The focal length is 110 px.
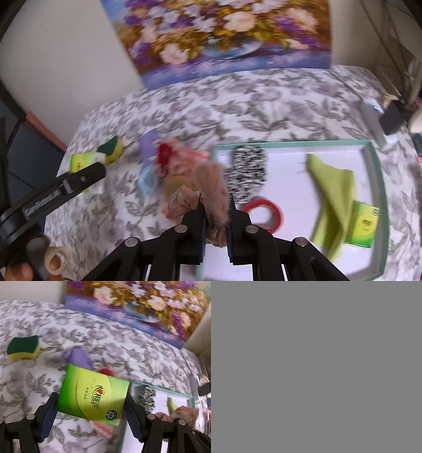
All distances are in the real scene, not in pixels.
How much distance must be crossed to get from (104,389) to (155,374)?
0.311 meters

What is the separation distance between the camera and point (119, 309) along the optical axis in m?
0.402

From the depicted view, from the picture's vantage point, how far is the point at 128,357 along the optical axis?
14.08 inches

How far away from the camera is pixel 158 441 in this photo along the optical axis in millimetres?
54

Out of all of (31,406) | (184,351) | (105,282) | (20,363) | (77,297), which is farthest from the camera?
(184,351)

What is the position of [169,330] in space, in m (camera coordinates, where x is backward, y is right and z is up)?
(-0.434, 0.292, 0.157)

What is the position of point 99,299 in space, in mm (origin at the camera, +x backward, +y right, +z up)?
(-379, -17, 257)

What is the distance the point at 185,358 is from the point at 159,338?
0.583ft

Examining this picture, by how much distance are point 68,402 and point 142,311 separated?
0.432 metres

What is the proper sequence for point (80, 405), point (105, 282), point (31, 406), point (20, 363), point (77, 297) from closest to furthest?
point (80, 405) < point (31, 406) < point (20, 363) < point (105, 282) < point (77, 297)

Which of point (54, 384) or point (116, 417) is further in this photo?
point (54, 384)

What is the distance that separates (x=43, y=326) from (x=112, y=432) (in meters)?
0.388

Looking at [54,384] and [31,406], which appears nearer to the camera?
[31,406]

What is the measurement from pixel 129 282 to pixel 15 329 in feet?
1.468

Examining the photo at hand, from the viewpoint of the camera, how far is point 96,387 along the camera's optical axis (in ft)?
0.328

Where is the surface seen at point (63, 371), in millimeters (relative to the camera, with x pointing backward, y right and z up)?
(-279, -109, -13)

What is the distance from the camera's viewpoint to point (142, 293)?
0.340m

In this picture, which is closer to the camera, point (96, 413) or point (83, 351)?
point (96, 413)

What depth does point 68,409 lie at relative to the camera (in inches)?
3.63

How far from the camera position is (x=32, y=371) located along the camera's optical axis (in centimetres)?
25.1

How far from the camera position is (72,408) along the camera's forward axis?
0.093 meters

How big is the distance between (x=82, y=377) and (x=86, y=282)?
394mm

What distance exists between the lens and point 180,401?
0.335m
